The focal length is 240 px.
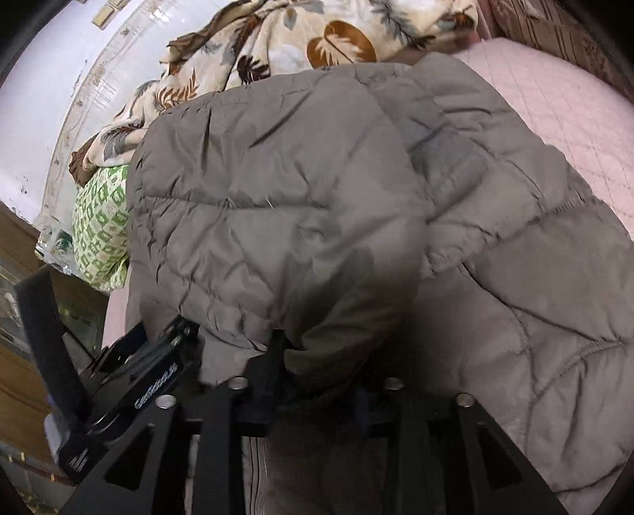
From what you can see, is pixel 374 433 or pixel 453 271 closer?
pixel 374 433

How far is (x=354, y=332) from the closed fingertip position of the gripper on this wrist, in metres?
0.045

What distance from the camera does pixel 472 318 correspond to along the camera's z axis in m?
0.091

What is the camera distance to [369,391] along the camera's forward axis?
0.072m

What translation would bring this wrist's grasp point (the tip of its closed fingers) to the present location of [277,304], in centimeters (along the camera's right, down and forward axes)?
(-1.8, -2.2, -1.5)

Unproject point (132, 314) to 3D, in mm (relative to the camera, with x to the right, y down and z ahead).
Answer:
(-229, 53, 244)

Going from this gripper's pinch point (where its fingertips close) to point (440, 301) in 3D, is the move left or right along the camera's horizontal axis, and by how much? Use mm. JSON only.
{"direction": "right", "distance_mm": 59}

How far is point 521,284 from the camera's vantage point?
80mm

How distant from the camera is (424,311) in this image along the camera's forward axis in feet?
0.351

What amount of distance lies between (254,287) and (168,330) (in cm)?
7.9

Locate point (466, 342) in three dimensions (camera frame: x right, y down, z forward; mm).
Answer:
(67, 30, 88)

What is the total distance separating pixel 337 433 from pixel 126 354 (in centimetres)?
19.4

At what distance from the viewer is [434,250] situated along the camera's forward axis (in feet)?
0.361

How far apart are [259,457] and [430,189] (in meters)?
0.181

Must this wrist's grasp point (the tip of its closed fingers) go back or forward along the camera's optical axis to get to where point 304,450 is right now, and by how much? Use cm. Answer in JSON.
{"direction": "back", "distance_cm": 2.4}

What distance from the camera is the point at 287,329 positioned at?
0.366 ft

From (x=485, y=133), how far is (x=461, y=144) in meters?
0.031

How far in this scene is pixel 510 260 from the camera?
87 millimetres

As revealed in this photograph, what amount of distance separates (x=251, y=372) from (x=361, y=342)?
43 mm

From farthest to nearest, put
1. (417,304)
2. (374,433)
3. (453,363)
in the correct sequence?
(417,304) > (453,363) > (374,433)

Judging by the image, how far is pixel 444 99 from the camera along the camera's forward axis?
129 millimetres

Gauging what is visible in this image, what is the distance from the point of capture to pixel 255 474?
11.0 cm

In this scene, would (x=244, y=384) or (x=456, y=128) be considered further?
(x=456, y=128)

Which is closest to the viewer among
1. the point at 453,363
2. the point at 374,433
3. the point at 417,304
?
the point at 374,433

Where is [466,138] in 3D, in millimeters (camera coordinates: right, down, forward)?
(95, -84, 112)

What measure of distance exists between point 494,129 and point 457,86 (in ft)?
0.187

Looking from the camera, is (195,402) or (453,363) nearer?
(195,402)
